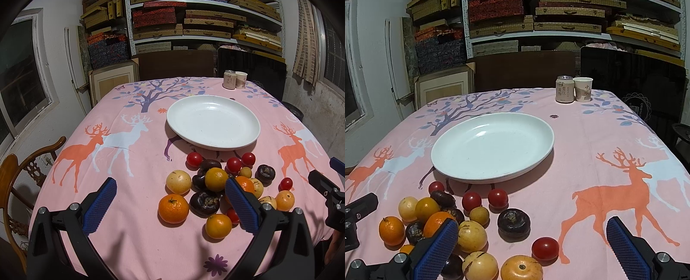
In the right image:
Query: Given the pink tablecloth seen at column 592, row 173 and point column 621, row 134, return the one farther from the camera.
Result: point column 621, row 134
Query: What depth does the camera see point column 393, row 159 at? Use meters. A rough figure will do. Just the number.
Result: 0.41
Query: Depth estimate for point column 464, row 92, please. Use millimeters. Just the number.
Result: 1523
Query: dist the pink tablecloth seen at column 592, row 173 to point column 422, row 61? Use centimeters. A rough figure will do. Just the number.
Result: 193
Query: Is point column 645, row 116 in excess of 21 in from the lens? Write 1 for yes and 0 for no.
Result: 1
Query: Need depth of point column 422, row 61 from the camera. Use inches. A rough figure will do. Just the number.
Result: 63
